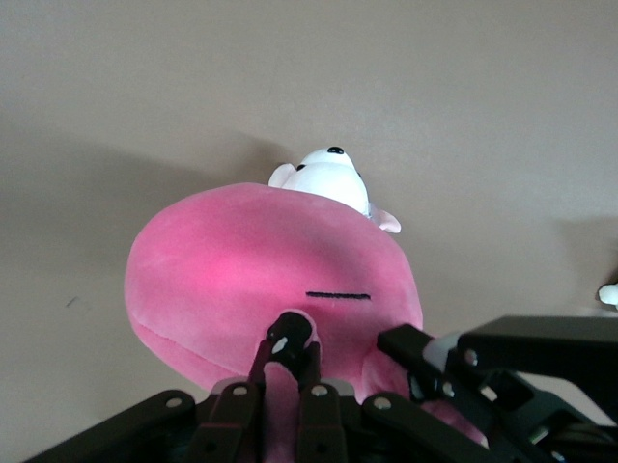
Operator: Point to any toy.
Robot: (262,280)
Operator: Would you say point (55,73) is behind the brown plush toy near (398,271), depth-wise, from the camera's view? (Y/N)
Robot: I can't spot any brown plush toy.
